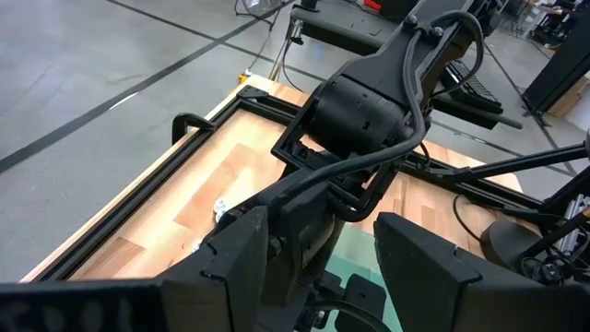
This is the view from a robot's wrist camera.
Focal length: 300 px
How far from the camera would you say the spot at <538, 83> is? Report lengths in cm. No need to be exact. 344
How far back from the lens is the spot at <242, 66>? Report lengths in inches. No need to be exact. 106
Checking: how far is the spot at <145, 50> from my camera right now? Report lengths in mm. 2493
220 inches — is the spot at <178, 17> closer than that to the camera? Yes.
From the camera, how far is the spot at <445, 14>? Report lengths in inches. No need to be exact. 10
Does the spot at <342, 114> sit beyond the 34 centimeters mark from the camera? No.
